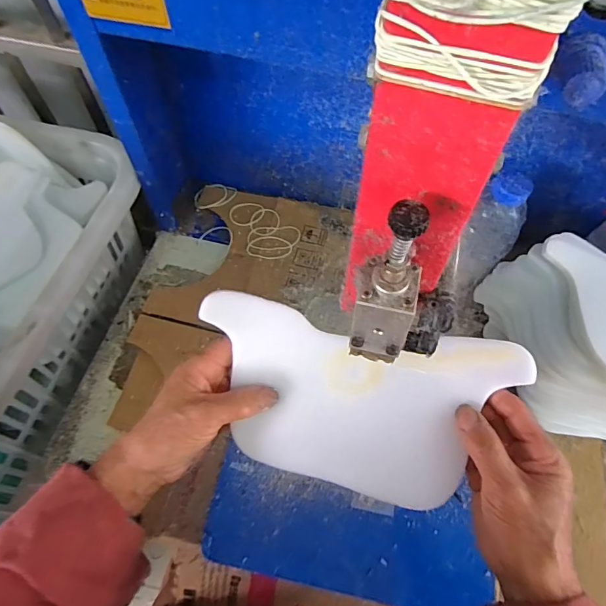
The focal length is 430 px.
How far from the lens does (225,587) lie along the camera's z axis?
1.607 feet

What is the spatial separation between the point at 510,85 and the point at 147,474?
0.333 m

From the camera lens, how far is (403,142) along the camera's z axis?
7.37 inches

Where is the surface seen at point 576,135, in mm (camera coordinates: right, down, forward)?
(314, -193, 478)

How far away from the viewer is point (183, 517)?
1.560 feet

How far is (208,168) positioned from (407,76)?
57.6 cm

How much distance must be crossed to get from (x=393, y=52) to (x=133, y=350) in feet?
1.693

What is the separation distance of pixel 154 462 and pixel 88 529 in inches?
2.17

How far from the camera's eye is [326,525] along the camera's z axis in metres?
0.472

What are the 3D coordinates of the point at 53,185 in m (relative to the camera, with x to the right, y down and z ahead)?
(-0.339, -0.160, 0.585)

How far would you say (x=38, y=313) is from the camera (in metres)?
0.469

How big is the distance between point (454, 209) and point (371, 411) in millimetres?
187

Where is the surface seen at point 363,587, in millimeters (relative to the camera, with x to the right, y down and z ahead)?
(62, 284, 446)

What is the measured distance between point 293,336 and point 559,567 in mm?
237

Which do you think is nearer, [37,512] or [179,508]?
[37,512]

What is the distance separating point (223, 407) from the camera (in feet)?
1.105

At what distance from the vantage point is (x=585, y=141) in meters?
0.482

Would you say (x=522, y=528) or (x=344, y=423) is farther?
(x=344, y=423)

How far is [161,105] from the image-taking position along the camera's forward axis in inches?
22.66

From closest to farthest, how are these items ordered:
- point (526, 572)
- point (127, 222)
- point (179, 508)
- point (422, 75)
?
1. point (422, 75)
2. point (526, 572)
3. point (179, 508)
4. point (127, 222)

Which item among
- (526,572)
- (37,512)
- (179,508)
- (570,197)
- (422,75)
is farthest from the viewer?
(570,197)

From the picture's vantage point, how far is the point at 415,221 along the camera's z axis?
0.640ft
